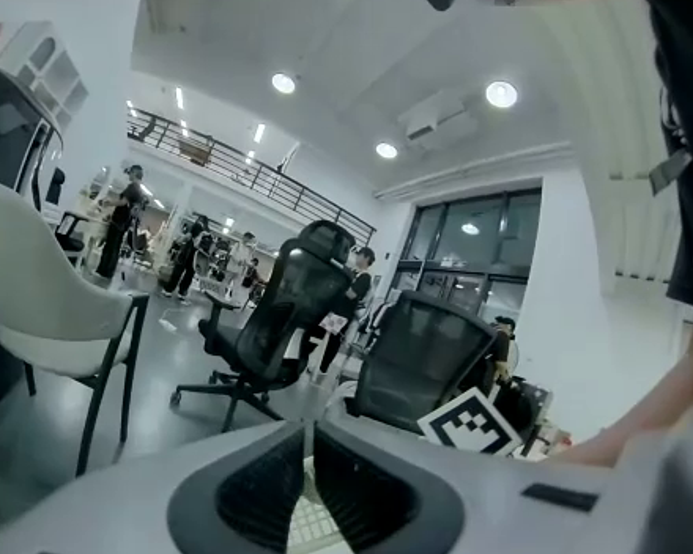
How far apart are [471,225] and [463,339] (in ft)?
16.964

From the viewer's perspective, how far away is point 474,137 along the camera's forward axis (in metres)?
4.868

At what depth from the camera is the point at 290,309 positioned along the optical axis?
1.094 metres

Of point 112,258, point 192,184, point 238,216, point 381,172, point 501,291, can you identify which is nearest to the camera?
point 112,258

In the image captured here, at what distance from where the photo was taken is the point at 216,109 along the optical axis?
5106 mm

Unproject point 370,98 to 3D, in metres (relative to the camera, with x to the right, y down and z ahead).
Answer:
(0.697, -4.253, 5.110)

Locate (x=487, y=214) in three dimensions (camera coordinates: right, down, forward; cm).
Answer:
(318.0, -142.9, 510.0)

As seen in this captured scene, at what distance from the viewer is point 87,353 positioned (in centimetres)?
36.7

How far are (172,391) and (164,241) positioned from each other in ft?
14.877

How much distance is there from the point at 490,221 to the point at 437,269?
5.303 feet

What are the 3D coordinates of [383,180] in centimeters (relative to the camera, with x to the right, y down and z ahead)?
(120.8, -306.3, 742.9)

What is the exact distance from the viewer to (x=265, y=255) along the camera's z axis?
619.2 cm

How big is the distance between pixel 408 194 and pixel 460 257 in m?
2.592

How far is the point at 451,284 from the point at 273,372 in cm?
493.0

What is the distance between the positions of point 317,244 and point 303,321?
1.256ft

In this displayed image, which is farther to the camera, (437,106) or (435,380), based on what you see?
(437,106)

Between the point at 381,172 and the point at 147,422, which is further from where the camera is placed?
the point at 381,172

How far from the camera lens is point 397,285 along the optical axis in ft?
21.416

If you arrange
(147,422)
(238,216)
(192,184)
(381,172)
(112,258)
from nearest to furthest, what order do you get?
(147,422) → (112,258) → (192,184) → (238,216) → (381,172)

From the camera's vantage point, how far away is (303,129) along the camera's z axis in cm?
587.6

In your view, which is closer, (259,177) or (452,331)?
(452,331)

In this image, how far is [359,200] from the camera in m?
7.298

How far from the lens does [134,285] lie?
110.46 inches
